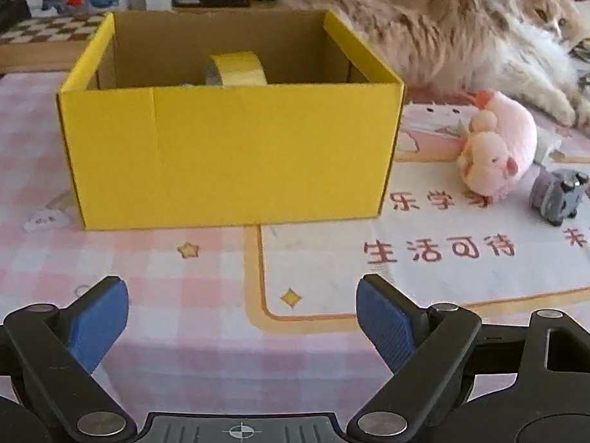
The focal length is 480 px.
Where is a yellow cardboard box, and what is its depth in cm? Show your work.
Pixel: (235, 155)
Endpoints: (59, 122), (400, 112)
Size in pixels = √((400 - 59)² + (122 - 112)²) = 341 px
Real size ≈ 23.2 cm
Distance from the camera = focal length × real size / size in pixels = 480 × 23.2 / 341 = 32.7 cm
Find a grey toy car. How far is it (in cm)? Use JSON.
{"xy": [556, 192], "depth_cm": 35.2}
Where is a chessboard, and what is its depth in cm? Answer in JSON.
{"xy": [36, 42], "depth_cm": 61.0}
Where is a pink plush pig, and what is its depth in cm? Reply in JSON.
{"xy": [498, 146], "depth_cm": 37.2}
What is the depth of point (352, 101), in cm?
31.2
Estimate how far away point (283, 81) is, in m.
0.520
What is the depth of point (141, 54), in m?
0.487
